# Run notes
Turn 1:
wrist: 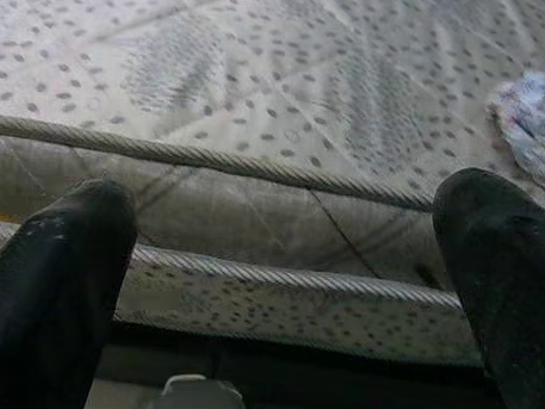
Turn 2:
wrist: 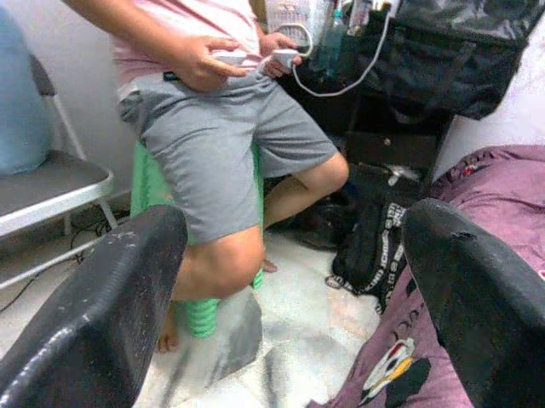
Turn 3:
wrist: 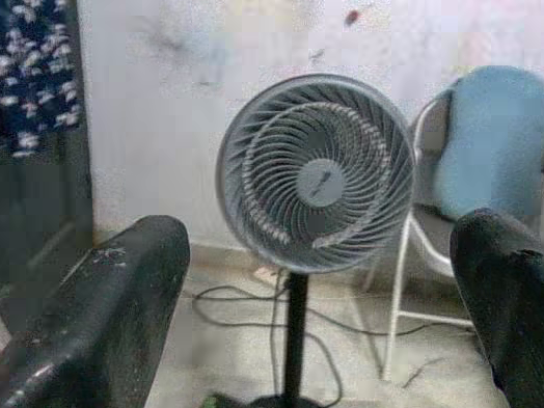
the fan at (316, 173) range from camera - 0.53 m
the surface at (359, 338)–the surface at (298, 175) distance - 0.79 m
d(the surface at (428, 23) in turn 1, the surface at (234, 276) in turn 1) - 0.27 m
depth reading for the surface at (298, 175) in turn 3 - 0.53 m
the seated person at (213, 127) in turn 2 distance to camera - 0.71 m
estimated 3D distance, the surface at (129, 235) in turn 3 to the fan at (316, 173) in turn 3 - 0.46 m
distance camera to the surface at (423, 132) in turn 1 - 0.33 m
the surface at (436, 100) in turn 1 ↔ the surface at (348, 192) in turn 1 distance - 0.11 m
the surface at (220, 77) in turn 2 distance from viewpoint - 0.64 m
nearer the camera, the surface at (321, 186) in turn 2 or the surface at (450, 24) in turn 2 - the surface at (321, 186) in turn 2
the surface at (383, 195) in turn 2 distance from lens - 1.11 m
